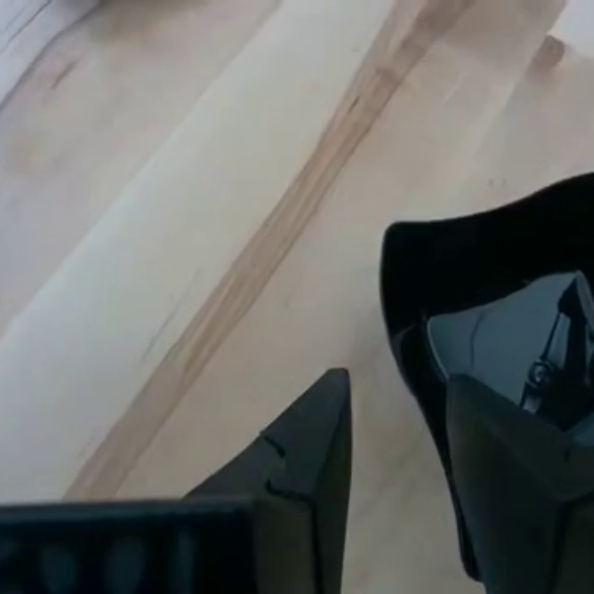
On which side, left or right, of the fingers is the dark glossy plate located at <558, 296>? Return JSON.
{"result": "right"}

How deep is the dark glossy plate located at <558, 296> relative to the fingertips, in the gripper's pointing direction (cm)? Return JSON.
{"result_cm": 5.1}

